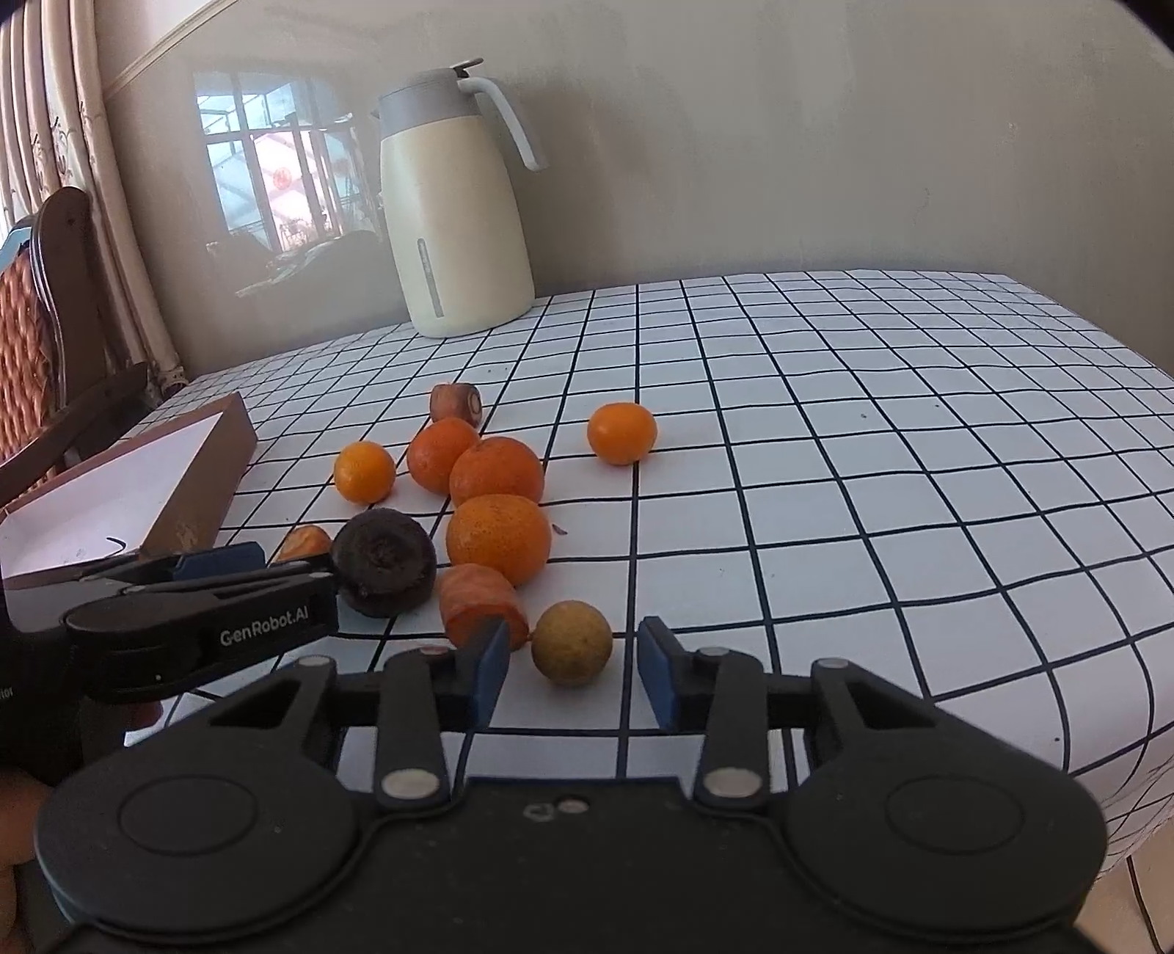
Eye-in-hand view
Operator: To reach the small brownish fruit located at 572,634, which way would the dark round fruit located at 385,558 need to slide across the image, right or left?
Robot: right
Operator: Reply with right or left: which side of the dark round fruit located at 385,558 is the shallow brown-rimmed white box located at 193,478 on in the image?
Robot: left
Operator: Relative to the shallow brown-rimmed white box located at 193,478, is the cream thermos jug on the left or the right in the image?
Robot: right
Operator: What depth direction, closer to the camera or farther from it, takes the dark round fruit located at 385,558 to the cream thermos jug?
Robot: farther
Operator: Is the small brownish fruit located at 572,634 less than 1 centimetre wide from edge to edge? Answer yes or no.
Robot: no
